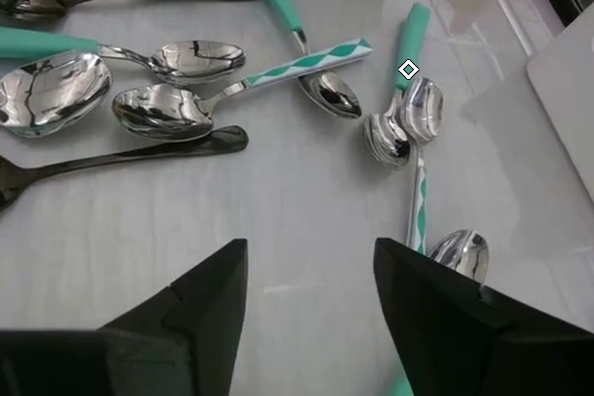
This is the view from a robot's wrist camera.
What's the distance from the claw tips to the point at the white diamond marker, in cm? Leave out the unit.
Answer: 22.9
